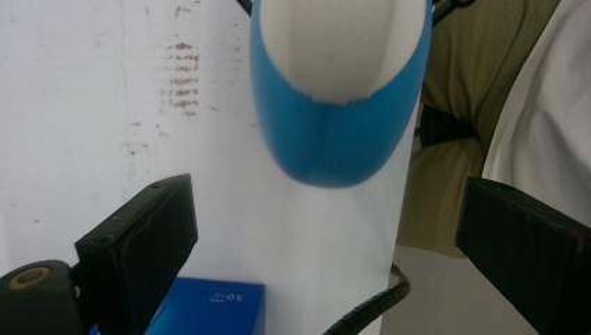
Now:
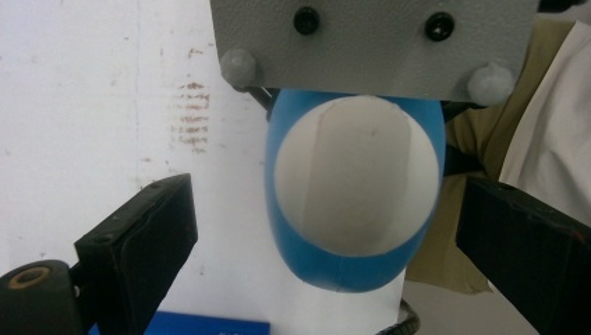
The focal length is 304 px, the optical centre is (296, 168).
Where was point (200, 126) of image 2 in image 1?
[189, 88]
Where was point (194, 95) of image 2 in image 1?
[183, 56]
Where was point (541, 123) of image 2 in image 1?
[535, 84]
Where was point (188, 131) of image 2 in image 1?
[178, 94]
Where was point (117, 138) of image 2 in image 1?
[106, 102]
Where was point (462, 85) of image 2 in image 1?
moved
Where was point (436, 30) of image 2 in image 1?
moved
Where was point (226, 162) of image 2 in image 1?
[217, 125]
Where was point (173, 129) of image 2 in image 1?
[162, 91]
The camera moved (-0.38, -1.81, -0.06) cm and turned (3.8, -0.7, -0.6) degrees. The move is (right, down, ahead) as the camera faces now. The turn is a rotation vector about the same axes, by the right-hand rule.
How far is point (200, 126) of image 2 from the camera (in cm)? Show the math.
Same point in image 1: (189, 88)
Lens distortion: small
Without the rotation = (189, 88) rotated by (-3.8, 0.7, 0.6) degrees = (195, 108)
Shift in y = 108 - 126 = -18 px
Pixels from centre = 108 - 168 = -60 px
Depth = (focal length * move down - pixels from centre * move ahead) / shift = (304 * (-1.81) - (-60) * (-0.06)) / (-18) = (-550.24 - 3.6) / (-18) = -553.84 / (-18) = 30.8 cm
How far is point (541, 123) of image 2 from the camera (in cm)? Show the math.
Same point in image 1: (535, 84)
Lens distortion: small
Without the rotation = (535, 84) rotated by (-3.8, 0.7, 0.6) degrees = (538, 107)
Shift in y = 107 - 123 = -16 px
Pixels from centre = 107 - 168 = -61 px
Depth = (focal length * move down - pixels from centre * move ahead) / shift = (304 * (-1.81) - (-61) * (-0.06)) / (-16) = (-550.24 - 3.66) / (-16) = -553.9 / (-16) = 34.6 cm
